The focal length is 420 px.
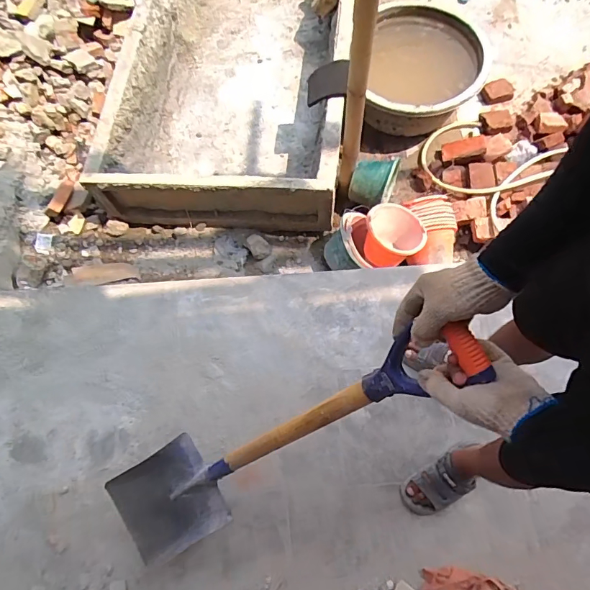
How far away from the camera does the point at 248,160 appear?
2.033 meters

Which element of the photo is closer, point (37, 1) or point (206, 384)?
point (206, 384)

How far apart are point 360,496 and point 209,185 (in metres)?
1.184

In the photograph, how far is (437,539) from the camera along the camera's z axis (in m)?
1.138

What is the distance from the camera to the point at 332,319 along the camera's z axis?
4.573ft

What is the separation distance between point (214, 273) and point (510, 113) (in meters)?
1.662

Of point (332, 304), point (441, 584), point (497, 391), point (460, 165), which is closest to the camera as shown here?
point (497, 391)

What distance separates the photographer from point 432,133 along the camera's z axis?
83.36 inches

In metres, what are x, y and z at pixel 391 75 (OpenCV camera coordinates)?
(0.519, -1.188, 2.273)

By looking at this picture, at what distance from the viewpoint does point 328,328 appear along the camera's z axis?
1381mm

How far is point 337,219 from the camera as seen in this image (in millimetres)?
1973

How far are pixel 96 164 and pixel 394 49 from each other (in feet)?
5.304

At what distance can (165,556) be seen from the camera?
100.9cm

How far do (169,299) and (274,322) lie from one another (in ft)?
1.159

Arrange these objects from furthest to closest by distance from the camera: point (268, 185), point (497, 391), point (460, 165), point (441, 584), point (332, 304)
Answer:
1. point (460, 165)
2. point (268, 185)
3. point (332, 304)
4. point (441, 584)
5. point (497, 391)

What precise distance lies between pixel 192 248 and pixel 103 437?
2.913 feet

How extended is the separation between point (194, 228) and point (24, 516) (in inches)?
46.56

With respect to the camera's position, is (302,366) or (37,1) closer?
(302,366)

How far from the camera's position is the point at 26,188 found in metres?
1.706

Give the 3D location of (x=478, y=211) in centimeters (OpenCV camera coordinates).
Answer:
(80.5, -36.7, 184.2)

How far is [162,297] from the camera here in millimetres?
1382

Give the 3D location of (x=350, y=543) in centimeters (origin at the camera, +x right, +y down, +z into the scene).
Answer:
(15.2, 68.7, 116.2)
